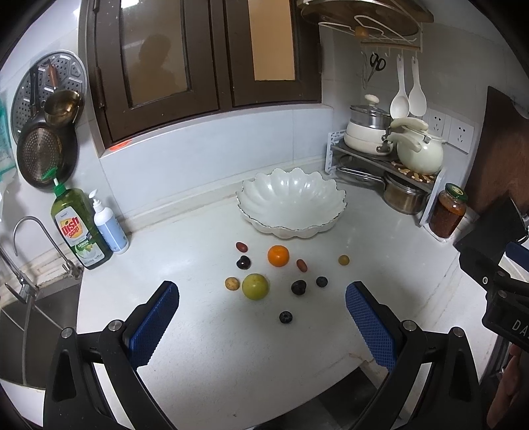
> I need the width of the green fruit at (255,286). Answer in cm.
about 4.8 cm
> How far from the camera would you say the green fruit at (255,286) is? Answer in cm.
about 33.9 cm
> How far into the scene is the small yellow fruit at (344,260), counting from the camera? Answer in cm.
about 39.5 cm
> Which one's further back, the white scalloped bowl or the dark berry?
the white scalloped bowl
> How far are the green fruit at (255,286) and the dark berry at (285,317) from each other? Answer in cm.
about 7.4 cm
> Please compute the straight-line distance between the white scalloped bowl at (322,195) and the small yellow fruit at (344,260). Answer in cm.
about 23.2 cm
